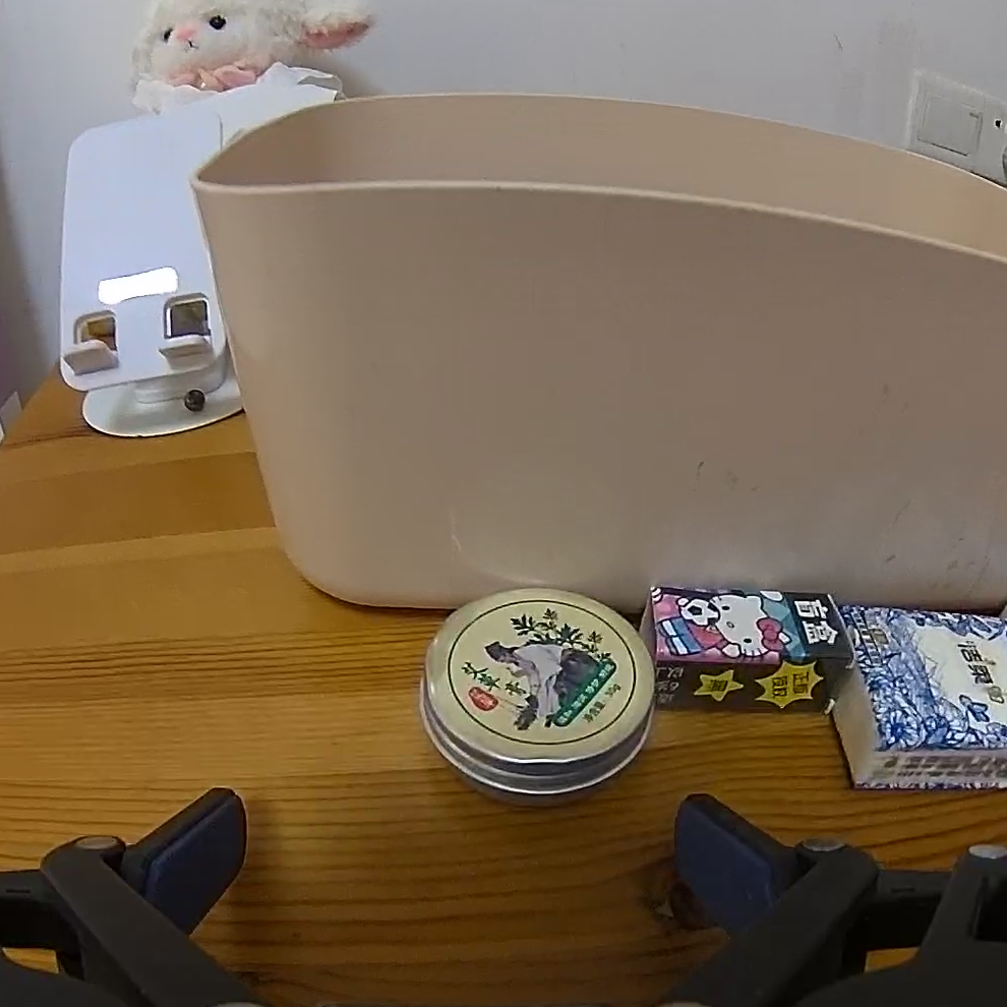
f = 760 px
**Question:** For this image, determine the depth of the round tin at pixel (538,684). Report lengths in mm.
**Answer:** 168 mm

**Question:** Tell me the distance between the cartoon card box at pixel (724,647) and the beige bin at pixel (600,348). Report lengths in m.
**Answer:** 0.076 m

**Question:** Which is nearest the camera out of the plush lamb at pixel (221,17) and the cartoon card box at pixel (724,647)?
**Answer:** The cartoon card box

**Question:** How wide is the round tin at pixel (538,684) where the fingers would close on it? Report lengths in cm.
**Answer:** 5.2 cm

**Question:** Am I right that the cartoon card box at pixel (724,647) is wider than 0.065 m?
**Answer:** No

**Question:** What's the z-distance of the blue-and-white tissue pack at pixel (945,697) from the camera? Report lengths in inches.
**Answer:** 6.3 in

